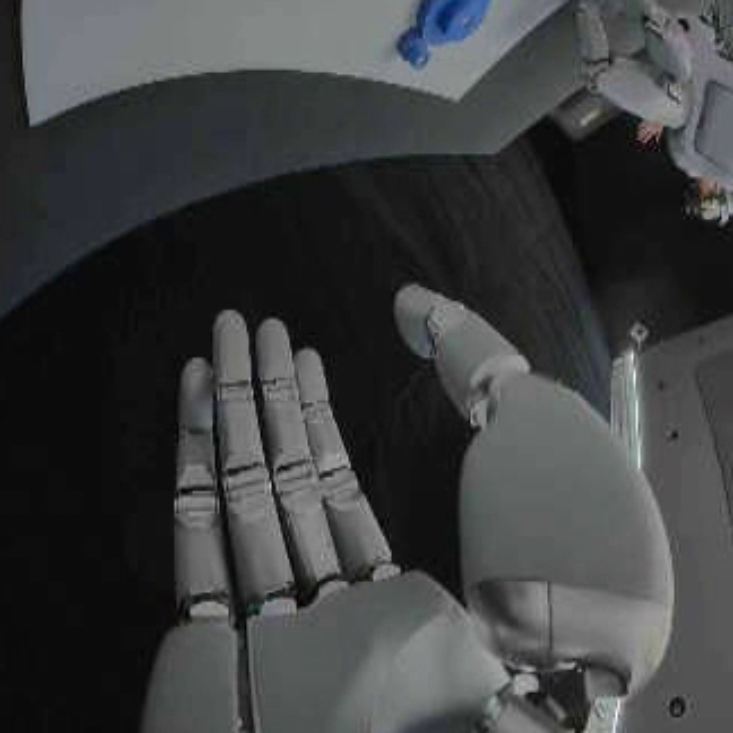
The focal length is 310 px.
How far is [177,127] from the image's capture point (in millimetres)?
144

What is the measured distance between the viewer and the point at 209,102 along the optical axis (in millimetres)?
145

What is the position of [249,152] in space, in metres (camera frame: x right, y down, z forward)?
(-0.094, -0.135, 0.213)

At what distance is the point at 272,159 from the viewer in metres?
0.24

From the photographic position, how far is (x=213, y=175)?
0.672ft

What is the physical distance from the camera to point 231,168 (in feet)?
0.70

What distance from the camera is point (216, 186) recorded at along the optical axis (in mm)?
218

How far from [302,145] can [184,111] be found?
0.13 meters

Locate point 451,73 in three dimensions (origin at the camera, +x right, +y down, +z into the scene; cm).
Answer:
(8.0, -24.7, 25.7)

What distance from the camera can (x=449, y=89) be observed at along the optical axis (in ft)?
0.94

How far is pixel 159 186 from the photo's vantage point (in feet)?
0.56

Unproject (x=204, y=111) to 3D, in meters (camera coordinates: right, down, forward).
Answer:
(-0.100, -0.123, 0.149)

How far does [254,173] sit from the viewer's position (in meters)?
0.24
